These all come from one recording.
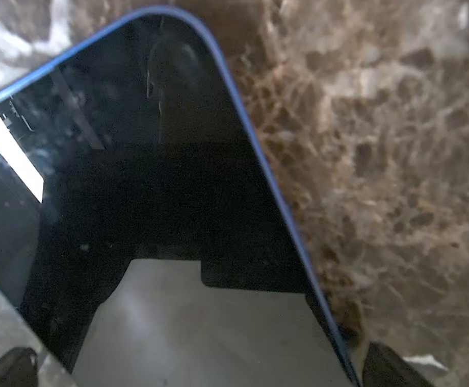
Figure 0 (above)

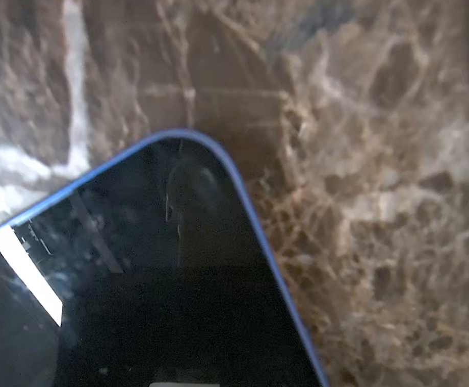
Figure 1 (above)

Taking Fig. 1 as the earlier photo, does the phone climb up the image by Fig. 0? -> yes
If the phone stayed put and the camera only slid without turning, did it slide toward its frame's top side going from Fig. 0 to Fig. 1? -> yes
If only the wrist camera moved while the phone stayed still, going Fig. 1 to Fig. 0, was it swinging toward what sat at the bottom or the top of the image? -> the bottom
